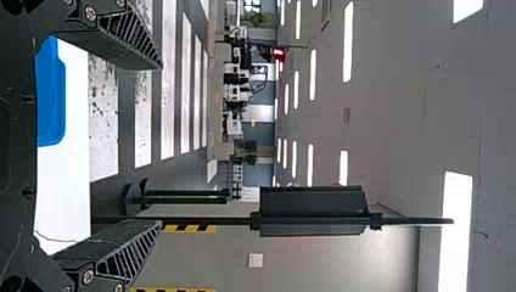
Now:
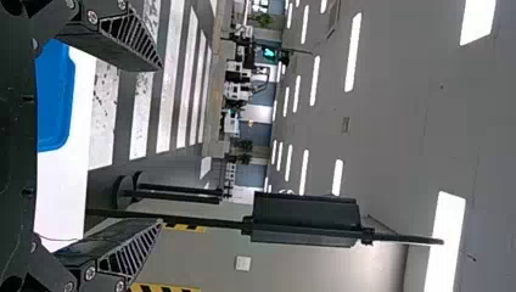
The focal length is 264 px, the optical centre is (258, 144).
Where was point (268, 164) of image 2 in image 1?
[274, 163]
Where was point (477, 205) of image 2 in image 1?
[483, 180]
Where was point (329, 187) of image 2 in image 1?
[336, 179]
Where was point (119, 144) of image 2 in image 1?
[124, 153]
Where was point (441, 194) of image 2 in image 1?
[447, 174]
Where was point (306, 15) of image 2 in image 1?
[298, 10]
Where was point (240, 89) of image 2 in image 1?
[239, 90]
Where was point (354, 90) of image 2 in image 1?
[353, 80]
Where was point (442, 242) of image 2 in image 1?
[451, 221]
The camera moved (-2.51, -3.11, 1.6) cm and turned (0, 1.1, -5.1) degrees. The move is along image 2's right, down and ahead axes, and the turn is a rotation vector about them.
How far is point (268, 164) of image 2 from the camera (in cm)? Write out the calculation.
In image 1: (274, 163)
Lens distortion: small
With the camera's turn undone = (274, 163) rotated by (0, -1.1, 5.1) degrees = (267, 164)
Parallax in x = 267 - 268 = -1 px, too small to triangulate
Estimated depth ≈ 1075.6 cm
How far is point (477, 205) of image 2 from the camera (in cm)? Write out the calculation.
In image 1: (483, 180)
Lens distortion: small
With the camera's turn undone = (483, 180) rotated by (0, -1.1, 5.1) degrees = (470, 199)
Parallax in x = 470 - 477 = -7 px, too small to triangulate
Estimated depth ≈ 178.0 cm
